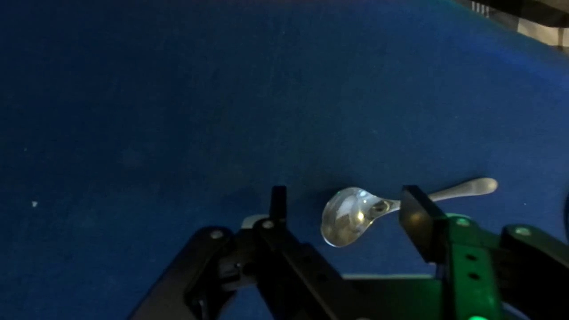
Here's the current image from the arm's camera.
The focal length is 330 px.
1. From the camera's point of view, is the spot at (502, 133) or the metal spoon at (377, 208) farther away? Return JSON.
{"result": "spot at (502, 133)"}
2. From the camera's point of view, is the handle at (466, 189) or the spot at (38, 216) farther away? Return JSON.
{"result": "handle at (466, 189)"}
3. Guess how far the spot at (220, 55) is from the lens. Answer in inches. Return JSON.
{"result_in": 6.2}
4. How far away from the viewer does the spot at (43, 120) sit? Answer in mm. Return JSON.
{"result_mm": 131}
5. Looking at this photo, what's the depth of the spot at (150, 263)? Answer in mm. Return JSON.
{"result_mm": 152}
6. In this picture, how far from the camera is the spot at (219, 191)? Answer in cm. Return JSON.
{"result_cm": 16.3}
